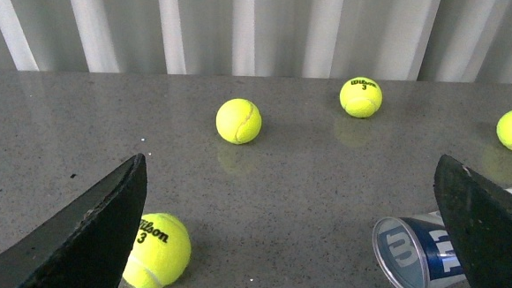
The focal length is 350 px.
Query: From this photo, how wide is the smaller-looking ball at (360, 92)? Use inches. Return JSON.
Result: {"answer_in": 2.6}
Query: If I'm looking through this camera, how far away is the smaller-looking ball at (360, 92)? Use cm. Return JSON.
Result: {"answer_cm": 57.3}
